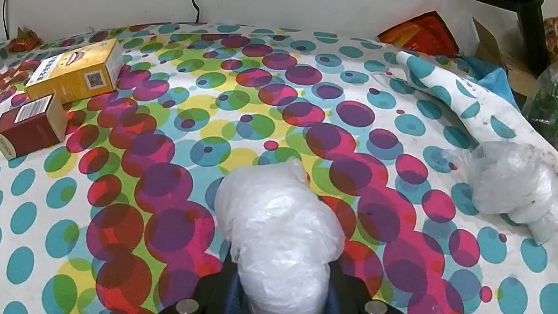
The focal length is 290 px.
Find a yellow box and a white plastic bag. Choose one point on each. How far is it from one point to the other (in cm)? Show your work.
Yellow box: at (80, 73), depth ≈ 18.8 cm
White plastic bag: at (283, 237), depth ≈ 9.5 cm
Offset in the image plane ≈ 19.4 cm
Depth offset = 18.8 - 9.5 = 9.3 cm
Distance = sqrt(offset in the image plane^2 + depth offset^2) = sqrt(19.4^2 + 9.3^2) = 21.5 cm
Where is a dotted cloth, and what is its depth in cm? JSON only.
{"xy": [35, 245], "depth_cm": 12.1}
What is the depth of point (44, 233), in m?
0.127
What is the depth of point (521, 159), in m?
0.123
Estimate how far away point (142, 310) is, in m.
0.109
